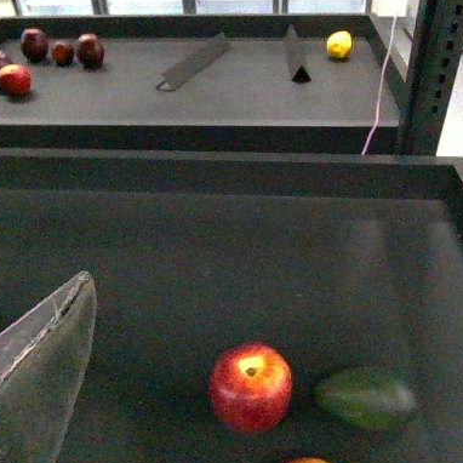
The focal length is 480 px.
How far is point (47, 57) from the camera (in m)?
1.388
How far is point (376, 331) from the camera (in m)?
0.580
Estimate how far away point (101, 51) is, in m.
1.297
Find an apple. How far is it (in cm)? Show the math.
Location: (250, 386)
Opposite edges: (238, 347), (265, 429)
Size in pixels = √((265 - 238)² + (429 - 347)²) = 86 px
Physical size ≈ 7.8 cm
Depth = focal length × physical size / size in pixels = 480 × 7.8 / 86 = 43.5 cm
